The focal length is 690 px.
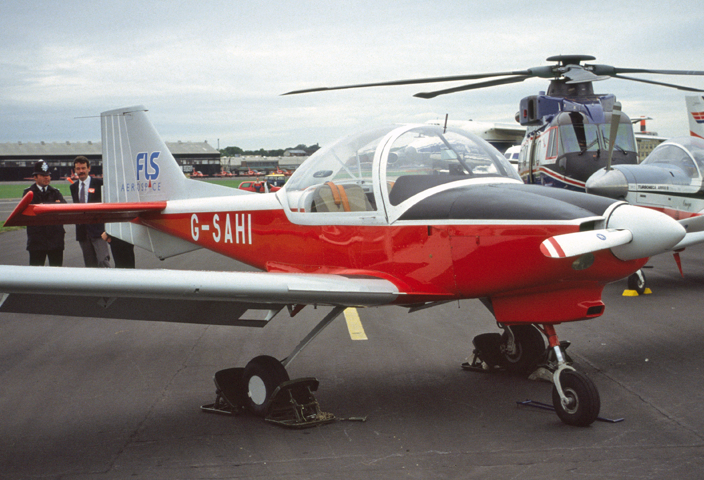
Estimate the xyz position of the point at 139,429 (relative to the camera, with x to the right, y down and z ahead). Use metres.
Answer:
(-1.54, 1.37, 5.02)

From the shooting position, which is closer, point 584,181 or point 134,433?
point 134,433

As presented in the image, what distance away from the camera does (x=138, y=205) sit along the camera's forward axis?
7.86m

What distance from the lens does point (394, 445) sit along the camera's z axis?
452 cm

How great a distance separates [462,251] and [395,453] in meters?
1.50

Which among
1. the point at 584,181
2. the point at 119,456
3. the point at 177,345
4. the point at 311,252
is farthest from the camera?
the point at 584,181

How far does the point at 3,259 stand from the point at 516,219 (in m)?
13.3

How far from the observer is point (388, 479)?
3.94 meters

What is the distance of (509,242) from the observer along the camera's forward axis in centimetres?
473

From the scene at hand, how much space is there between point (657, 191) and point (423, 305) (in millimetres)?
6366

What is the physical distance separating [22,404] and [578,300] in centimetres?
445

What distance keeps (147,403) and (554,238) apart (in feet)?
11.5

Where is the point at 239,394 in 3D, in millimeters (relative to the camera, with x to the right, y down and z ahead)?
(-884, 1212, 5416)

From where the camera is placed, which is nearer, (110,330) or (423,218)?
(423,218)

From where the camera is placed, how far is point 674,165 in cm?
1051

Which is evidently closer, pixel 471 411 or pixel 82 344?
pixel 471 411

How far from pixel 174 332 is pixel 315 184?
141 inches

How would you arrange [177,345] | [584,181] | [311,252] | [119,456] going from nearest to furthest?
[119,456] < [311,252] < [177,345] < [584,181]

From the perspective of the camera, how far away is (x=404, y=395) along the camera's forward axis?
18.5 ft

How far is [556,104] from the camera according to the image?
14.9m

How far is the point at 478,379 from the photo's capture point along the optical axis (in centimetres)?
610

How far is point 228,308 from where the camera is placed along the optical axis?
5638 mm

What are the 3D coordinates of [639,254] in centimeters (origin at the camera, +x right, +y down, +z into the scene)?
(187, 10, 439)
